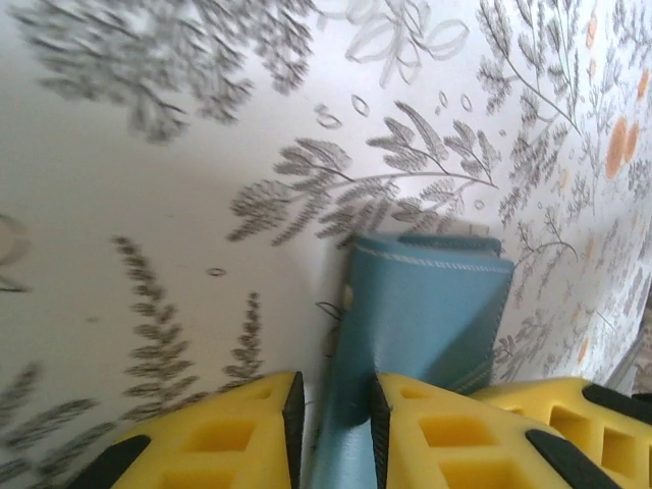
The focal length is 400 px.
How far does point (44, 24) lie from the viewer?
0.05 metres

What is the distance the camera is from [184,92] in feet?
0.21

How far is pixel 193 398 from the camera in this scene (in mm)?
77

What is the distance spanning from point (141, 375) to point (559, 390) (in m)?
0.10

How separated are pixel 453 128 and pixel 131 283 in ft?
0.32

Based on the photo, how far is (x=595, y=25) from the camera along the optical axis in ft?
0.60

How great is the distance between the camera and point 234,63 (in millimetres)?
68

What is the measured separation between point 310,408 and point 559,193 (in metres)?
0.17

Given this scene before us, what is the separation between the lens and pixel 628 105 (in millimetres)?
254

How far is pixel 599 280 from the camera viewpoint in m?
0.31

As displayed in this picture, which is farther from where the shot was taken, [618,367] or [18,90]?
[618,367]

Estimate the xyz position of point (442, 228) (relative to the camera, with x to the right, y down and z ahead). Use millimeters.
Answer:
(36, -5, 128)

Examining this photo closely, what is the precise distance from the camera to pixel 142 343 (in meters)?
0.07

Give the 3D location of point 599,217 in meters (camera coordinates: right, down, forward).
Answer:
(0.182, -0.019, 0.266)

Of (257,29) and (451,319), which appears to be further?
(451,319)

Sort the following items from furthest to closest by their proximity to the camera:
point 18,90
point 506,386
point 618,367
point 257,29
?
point 618,367
point 506,386
point 257,29
point 18,90

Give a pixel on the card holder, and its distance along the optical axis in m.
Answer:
[428,307], 0.100 m

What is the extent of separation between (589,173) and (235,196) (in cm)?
22.9
